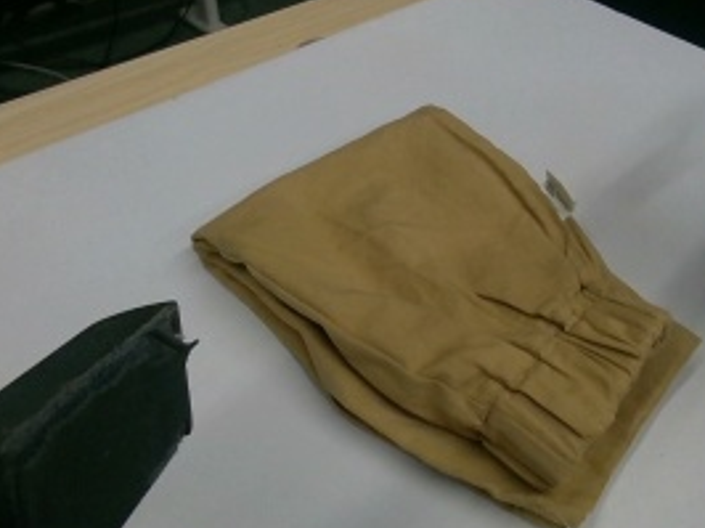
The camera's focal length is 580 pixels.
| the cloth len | 8.9 inches |
